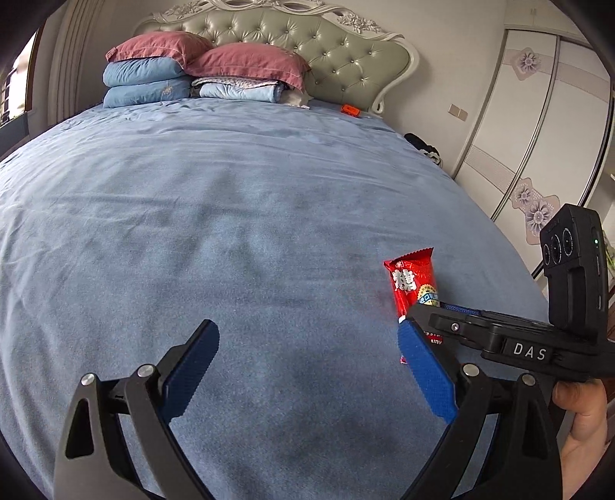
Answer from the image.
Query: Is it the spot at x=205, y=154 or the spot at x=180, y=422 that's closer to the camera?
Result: spot at x=180, y=422
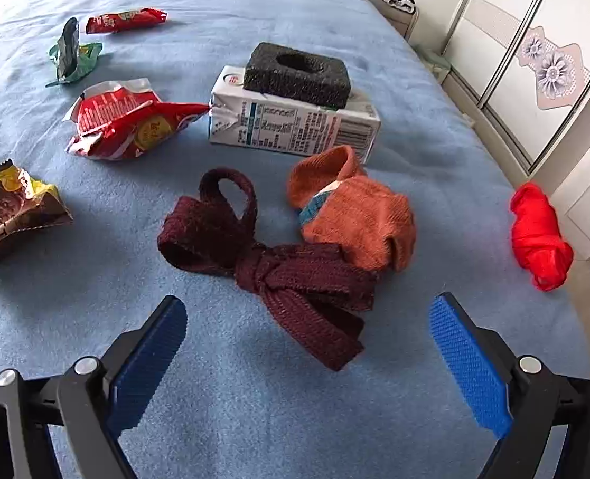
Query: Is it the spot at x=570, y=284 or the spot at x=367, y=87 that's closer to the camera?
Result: spot at x=367, y=87
